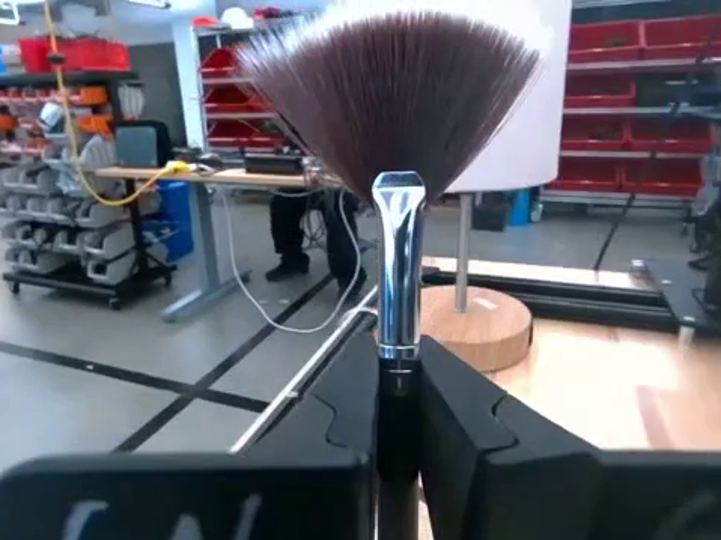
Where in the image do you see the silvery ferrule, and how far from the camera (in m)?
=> (399, 286), 0.09 m
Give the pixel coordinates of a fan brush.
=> (395, 137)
